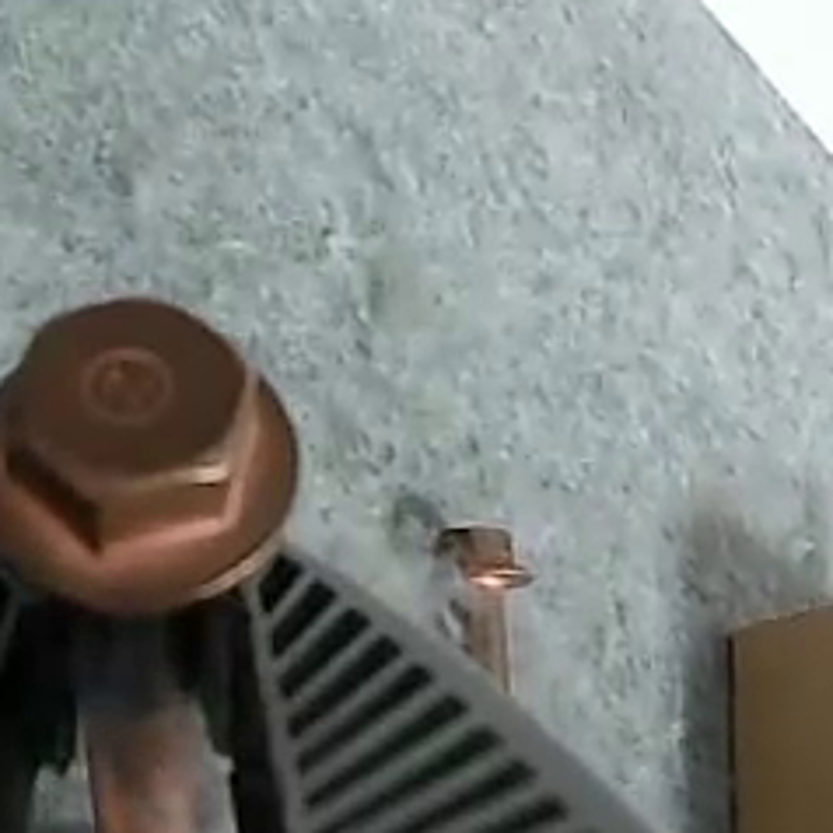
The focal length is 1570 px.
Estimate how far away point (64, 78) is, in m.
0.260
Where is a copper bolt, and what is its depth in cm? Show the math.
Location: (131, 453)
Opposite edges: (51, 590), (226, 341)
Size in pixels = √((226 − 51)² + (590 − 341)²) = 304 px
Actual size ≈ 2.1 cm
Depth = focal length × actual size / size in pixels = 1570 × 2.1 / 304 = 10.8 cm
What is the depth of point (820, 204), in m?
0.466
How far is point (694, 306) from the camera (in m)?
0.390
